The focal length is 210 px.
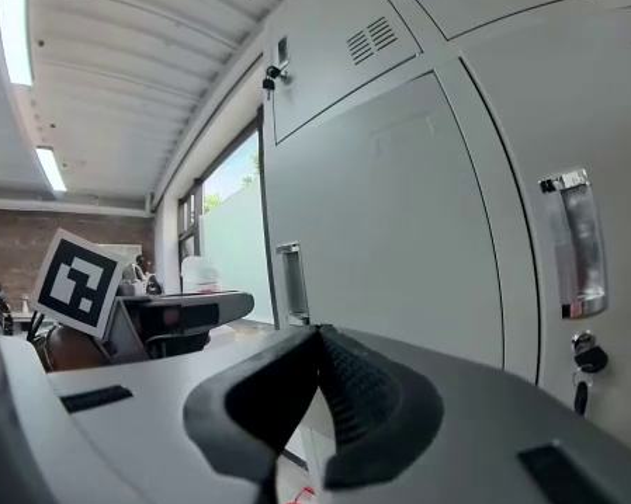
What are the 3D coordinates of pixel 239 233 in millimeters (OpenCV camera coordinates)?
(-701, -158, 1897)

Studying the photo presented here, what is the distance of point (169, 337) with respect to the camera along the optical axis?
163 mm

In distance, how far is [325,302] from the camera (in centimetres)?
25.4

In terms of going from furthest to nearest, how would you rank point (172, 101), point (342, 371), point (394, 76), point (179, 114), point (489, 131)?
point (179, 114) → point (172, 101) → point (394, 76) → point (489, 131) → point (342, 371)

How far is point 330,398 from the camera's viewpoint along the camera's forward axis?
97 millimetres

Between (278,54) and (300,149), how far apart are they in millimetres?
264

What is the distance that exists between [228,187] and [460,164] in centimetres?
226.8

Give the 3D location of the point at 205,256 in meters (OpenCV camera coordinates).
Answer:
(-1.355, 0.078, 2.488)

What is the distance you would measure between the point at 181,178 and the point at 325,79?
10.014 feet

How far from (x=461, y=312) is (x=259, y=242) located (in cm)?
164.1

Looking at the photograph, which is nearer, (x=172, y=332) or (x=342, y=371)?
(x=342, y=371)

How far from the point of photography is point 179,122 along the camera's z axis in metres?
1.847

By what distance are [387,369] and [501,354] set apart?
5.98 inches

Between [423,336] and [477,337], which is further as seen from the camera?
[423,336]

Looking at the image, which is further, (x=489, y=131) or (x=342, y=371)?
(x=489, y=131)

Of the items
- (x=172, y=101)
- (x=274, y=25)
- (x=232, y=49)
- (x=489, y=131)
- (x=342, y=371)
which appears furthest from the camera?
(x=172, y=101)

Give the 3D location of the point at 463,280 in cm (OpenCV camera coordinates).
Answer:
(12.4, 2.7, 15.8)

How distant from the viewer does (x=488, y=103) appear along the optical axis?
12.5 cm

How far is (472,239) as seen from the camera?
0.151 m

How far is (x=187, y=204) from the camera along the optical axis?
9.980 ft

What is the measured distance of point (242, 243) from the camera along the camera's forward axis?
1870 millimetres

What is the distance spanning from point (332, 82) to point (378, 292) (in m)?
0.285

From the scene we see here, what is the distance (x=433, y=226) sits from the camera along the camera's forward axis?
0.566 feet
